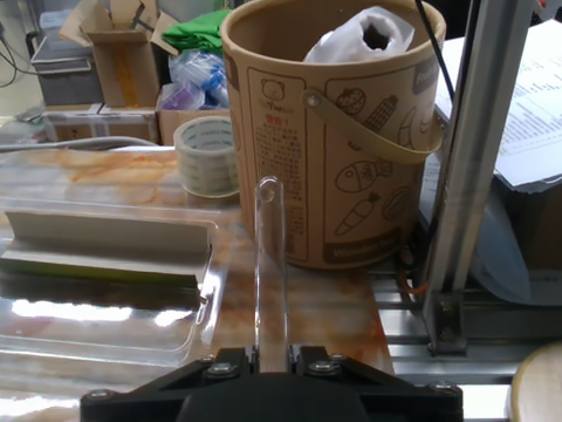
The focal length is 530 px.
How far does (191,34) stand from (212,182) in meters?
1.297

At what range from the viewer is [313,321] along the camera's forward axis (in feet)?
1.580

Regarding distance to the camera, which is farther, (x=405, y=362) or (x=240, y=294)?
(x=240, y=294)

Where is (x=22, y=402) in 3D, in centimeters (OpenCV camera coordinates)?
(-20.1, 14.9, 41.6)

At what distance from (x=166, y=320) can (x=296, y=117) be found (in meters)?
0.217

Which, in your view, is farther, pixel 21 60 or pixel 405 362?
pixel 21 60

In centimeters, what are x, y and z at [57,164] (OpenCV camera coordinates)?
(-29.2, -6.0, 69.5)

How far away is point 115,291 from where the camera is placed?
511 millimetres

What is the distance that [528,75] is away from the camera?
0.551 metres

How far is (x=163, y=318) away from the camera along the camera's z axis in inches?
19.08

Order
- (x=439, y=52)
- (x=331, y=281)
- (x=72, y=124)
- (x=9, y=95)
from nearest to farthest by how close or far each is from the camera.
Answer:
1. (x=439, y=52)
2. (x=331, y=281)
3. (x=72, y=124)
4. (x=9, y=95)

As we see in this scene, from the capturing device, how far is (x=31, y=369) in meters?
0.440

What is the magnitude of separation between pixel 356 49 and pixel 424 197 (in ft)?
0.723

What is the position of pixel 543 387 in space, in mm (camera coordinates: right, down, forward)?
(203, 136, 412)

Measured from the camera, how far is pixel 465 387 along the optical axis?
429mm

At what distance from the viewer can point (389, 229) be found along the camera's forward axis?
51.5 cm

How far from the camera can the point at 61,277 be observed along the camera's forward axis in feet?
1.707

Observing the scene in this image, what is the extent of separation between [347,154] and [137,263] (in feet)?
0.793

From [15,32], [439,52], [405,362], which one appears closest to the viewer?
[439,52]

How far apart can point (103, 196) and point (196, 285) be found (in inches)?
8.53

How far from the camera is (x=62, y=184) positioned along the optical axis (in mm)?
659

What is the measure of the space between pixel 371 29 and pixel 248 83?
0.107 meters
